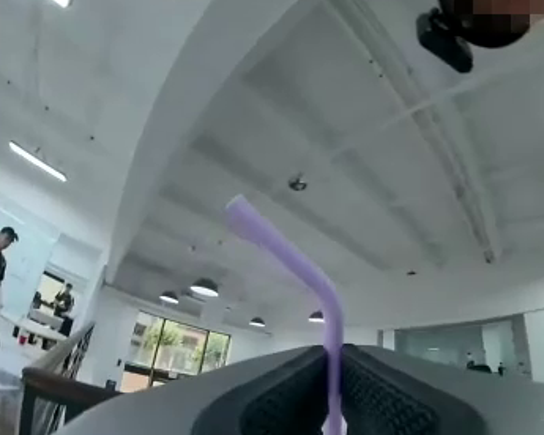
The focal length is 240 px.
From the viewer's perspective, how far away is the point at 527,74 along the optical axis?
1215 mm

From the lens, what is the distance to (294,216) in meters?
4.394

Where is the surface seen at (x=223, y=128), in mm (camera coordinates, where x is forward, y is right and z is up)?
(3094, -657, 1151)

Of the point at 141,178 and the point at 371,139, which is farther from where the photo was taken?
the point at 371,139

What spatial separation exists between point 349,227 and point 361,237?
42.3 cm

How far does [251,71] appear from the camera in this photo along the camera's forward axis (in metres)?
2.342

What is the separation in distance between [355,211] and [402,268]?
9.099ft

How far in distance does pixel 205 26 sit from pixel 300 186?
1.814m

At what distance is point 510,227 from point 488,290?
1.702m

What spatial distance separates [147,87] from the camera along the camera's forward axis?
9.127 ft

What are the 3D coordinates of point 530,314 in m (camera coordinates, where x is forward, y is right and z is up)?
(2.741, 5.030, -1.939)

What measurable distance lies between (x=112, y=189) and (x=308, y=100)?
437.3 cm

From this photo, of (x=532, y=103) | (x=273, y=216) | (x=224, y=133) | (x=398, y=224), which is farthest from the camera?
(x=273, y=216)

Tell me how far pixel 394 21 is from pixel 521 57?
3.975 feet

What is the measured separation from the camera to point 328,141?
9.361ft

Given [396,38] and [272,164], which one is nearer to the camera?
[396,38]

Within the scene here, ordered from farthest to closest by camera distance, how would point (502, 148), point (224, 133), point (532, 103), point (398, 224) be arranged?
point (398, 224), point (224, 133), point (502, 148), point (532, 103)

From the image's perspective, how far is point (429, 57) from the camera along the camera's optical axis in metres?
1.501

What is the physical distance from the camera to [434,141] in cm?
211.7

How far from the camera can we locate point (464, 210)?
9.325ft

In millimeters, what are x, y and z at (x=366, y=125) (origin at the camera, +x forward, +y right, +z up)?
(2499, 1041, 1084)

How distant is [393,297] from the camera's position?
17.382 ft

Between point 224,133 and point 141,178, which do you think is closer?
point 141,178
